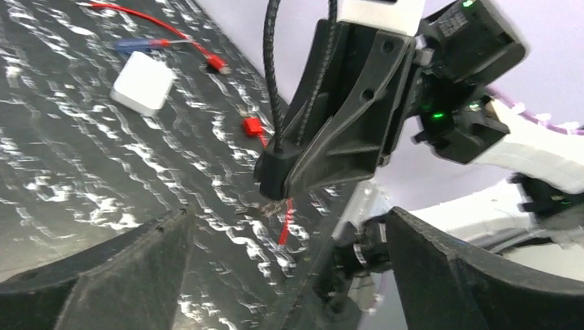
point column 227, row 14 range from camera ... 0.835 meters
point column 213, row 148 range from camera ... 0.620 meters
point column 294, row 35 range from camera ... 0.793 meters
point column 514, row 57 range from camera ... 0.268 meters
